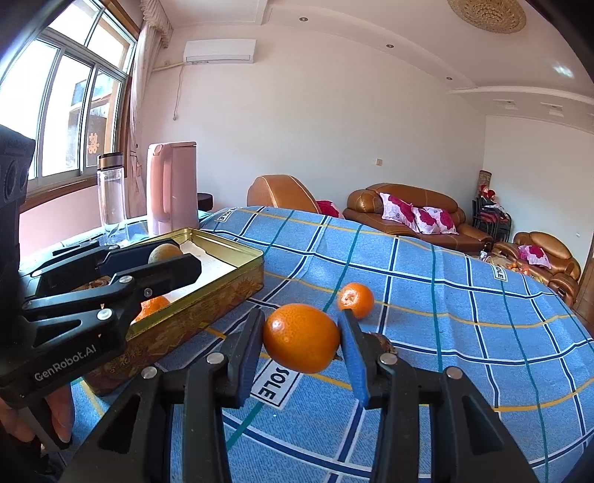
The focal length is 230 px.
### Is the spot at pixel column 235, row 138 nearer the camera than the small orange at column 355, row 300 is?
No

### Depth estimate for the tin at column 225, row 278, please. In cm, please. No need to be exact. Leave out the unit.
25

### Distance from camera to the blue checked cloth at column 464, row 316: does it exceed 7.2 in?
Yes

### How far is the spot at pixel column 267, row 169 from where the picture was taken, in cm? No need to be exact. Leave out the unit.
242

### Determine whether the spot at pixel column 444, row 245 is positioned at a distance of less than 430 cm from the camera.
Yes

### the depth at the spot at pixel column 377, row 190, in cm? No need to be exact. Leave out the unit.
261

